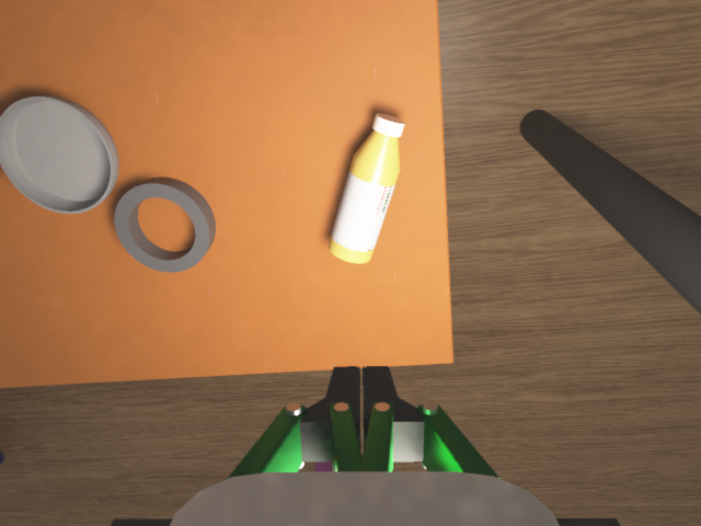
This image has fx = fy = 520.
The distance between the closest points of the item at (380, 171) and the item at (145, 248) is 0.13 m.
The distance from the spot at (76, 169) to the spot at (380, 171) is 0.34 m.
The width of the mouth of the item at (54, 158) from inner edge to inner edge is 0.12 m.
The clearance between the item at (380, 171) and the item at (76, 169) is 0.24 m.
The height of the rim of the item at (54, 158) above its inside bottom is 0.02 m.
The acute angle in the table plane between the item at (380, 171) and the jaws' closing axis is 73°.
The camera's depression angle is 63°.
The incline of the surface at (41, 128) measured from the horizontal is 0°.
